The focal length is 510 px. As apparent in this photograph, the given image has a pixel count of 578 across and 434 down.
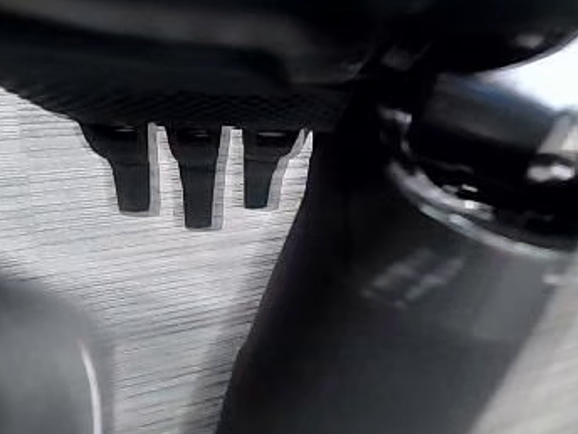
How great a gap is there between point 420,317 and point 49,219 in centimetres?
54.8

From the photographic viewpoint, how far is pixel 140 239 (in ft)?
1.896

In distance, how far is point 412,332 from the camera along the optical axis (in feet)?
0.216

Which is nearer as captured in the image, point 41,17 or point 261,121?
point 41,17

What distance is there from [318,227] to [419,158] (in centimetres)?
1.5

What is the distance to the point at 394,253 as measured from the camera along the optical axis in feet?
0.209

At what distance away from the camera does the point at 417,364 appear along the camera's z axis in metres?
0.067

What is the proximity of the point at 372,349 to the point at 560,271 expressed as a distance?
2.4 cm

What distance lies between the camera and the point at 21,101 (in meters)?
0.542

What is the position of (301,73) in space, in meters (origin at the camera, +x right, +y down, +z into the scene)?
(0.001, -0.017, 0.061)

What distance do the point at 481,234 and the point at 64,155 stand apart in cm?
56.8

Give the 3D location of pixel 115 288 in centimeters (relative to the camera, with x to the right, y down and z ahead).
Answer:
(-19.6, 8.1, 55.7)

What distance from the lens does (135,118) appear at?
8.4 centimetres

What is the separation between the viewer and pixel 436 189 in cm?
6.2

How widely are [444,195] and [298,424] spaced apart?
3.8cm

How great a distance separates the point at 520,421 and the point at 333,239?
862 mm

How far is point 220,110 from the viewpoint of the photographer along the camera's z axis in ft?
0.256

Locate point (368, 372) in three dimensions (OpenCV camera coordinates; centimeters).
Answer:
(1.1, 2.1, 6.8)

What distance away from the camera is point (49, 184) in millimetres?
543

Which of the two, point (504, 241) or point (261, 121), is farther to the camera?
point (261, 121)
